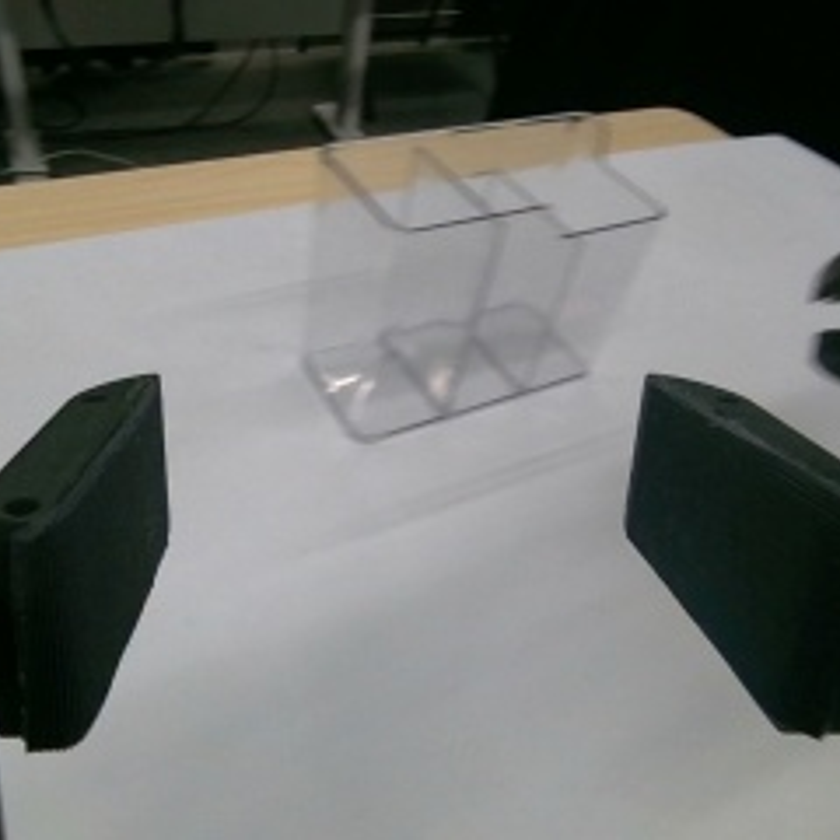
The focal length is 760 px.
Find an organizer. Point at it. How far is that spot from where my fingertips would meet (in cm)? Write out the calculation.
Where the fingertips would meet: pixel (415, 470), depth ≈ 11.4 cm
Organizer: pixel (481, 218), depth ≈ 25.5 cm
Forward = object depth - fingertip depth = 25.5 - 11.4 = 14.1 cm
Right of the fingertips ≈ 3.4 cm
Down from the fingertips ≈ -7.5 cm
Straight-line distance = √(forward² + right² + down²) = √(14.1² + 3.4² + (-7.5)²) = 16.3 cm
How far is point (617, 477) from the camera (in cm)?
31.7
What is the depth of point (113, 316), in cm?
35.0
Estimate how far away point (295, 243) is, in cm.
40.7
